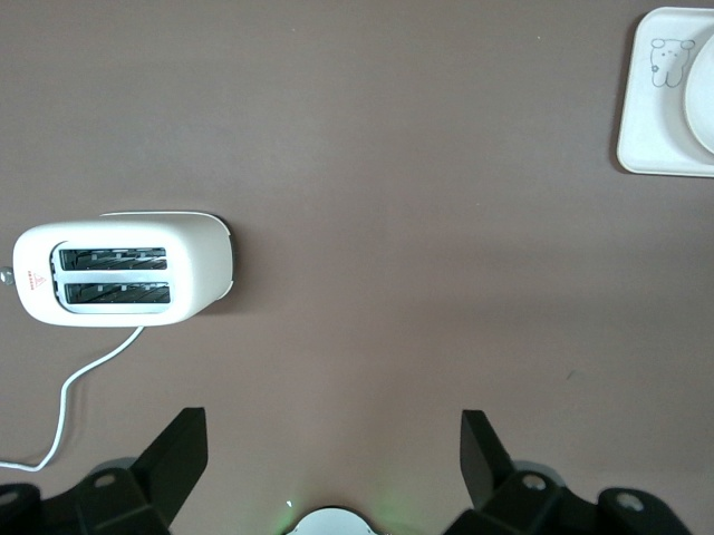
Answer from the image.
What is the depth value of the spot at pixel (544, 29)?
23.5in
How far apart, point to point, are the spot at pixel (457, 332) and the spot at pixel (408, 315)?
3.3in
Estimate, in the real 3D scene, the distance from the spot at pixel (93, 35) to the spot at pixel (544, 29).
25.1in
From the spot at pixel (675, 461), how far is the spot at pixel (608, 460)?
4.4in
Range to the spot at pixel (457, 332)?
26.9in
